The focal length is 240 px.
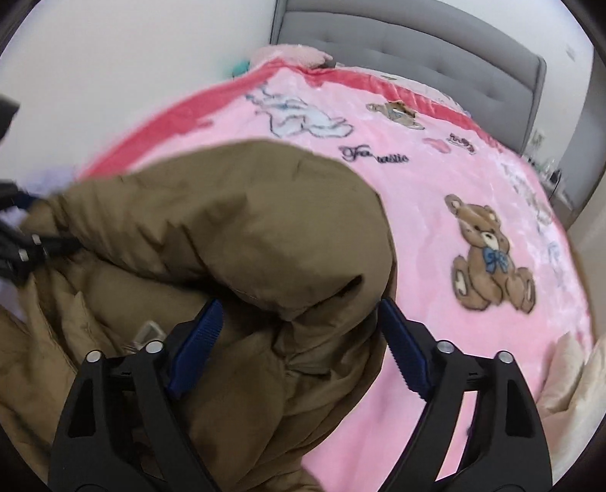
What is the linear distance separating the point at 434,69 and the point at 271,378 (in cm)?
126.9

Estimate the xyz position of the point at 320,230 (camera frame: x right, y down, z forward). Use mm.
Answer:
(6, -6, 89)

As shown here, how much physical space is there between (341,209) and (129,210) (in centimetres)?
12.8

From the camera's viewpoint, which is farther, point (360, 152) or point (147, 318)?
point (360, 152)

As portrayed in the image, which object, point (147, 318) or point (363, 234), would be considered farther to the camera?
point (147, 318)

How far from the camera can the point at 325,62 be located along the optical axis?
2.711 ft

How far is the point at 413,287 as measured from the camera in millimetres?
225

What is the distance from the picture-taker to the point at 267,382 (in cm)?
9.6

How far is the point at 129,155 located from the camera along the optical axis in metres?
0.328

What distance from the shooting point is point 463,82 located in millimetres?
704

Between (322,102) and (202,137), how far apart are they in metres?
0.356

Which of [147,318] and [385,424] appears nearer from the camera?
[147,318]

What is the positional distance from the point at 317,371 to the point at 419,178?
0.364 metres

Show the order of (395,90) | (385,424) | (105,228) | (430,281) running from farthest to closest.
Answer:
(395,90)
(430,281)
(385,424)
(105,228)

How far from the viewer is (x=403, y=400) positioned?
15.4 cm

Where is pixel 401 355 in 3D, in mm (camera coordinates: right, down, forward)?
(38, 42, 77)

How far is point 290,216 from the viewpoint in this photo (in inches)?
3.57

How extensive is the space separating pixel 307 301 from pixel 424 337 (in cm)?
4.8

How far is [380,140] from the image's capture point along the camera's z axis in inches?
17.08

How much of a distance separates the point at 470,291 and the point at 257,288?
0.848 feet

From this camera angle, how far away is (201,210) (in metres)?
0.094

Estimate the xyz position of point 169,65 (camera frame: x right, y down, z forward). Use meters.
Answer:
(-0.473, -0.632, 0.536)

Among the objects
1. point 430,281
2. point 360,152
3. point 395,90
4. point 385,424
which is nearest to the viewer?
point 385,424
